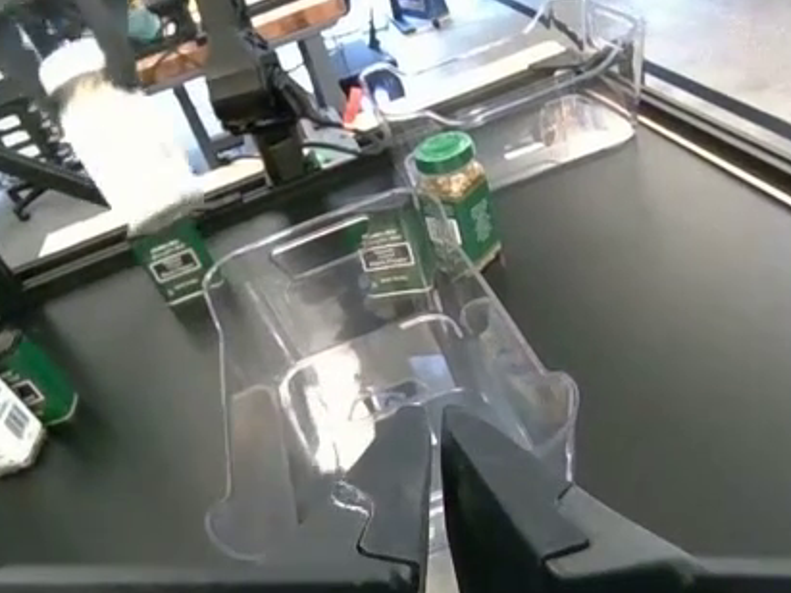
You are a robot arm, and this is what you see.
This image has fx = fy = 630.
Compared to the green-lidded spice jar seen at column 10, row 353, which way vertically is the lid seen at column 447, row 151 in the image, down or up? Answer: up
Alignment check: must the green-lidded spice jar move left or right in the picture to be in line with the fixed gripper? Answer: right
Toward which side edge of the image should the lid be moved to line up with the gripper? Answer: left
Determine whether a 20 cm forward translation of the gripper moves the fingertips beyond the point level with the lid. Answer: No.
